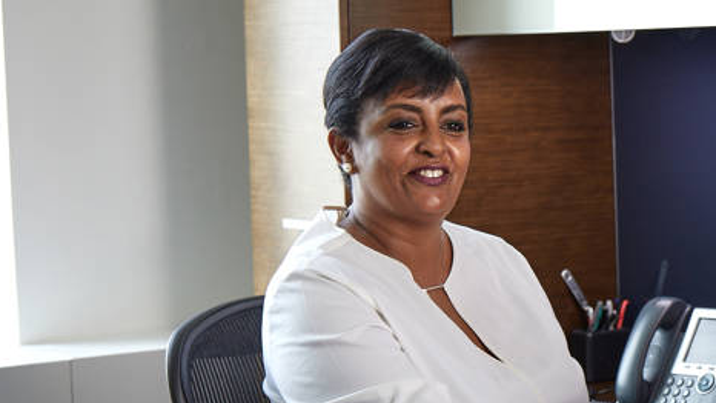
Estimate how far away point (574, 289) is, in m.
2.63
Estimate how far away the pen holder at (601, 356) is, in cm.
257.4
